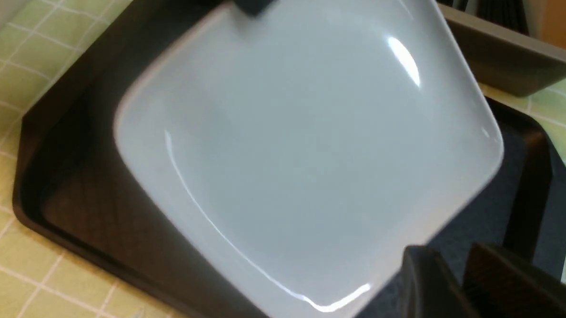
What's the distance to point (34, 106) from the camera position? A rough figure will do. about 342 millimeters
How far do you reckon point (34, 106) is from point (493, 63)? A rough figure will do. about 394 millimeters
Depth estimate for point (145, 27), please. A rough figure will do. about 405 millimeters
What depth does the camera see point (94, 34) at? A rough figure will do. about 417 millimeters
Give me the range from the camera to point (493, 63). A rough figure will do. about 396 millimeters
Report the point-to-point distance between point (94, 34) and point (551, 62). A rough figure will do. about 411 millimeters
